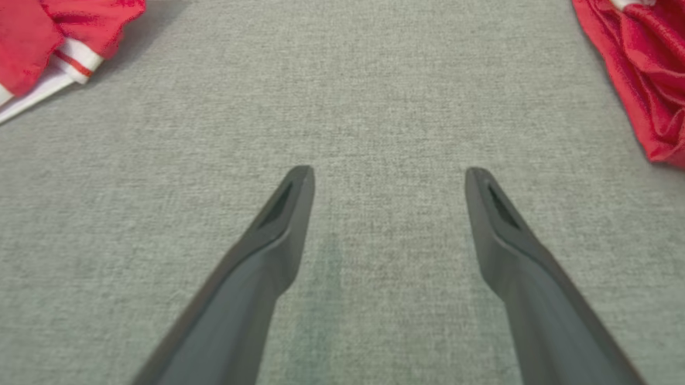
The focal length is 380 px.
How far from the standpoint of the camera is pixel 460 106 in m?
0.149

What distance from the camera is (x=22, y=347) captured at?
0.123 metres

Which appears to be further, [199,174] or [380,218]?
[199,174]

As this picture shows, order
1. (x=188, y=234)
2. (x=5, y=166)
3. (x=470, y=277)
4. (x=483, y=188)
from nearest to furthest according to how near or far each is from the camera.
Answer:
(x=483, y=188) → (x=470, y=277) → (x=188, y=234) → (x=5, y=166)

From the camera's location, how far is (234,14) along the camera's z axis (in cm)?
21.0

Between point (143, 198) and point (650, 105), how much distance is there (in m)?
0.194

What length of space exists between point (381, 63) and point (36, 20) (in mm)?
167

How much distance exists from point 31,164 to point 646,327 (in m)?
0.230

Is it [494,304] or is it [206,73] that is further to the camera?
[206,73]

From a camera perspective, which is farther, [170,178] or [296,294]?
[170,178]

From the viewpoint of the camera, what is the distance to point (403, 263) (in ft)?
0.392

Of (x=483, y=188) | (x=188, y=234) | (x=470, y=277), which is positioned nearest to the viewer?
(x=483, y=188)

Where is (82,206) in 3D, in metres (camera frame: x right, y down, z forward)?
(-0.096, 0.005, 0.148)

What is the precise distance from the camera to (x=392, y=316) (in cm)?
11.3

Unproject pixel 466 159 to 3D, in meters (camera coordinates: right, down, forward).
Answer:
(0.046, -0.012, 0.136)

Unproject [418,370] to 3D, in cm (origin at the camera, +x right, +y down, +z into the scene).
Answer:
(2.1, 4.9, 10.5)

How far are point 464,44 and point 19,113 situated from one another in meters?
0.215

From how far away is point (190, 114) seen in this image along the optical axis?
16.7 cm

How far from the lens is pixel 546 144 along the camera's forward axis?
13.4cm

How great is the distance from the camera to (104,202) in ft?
0.482

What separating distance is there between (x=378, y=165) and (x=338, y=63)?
6.2cm

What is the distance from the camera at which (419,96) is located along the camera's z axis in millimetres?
155
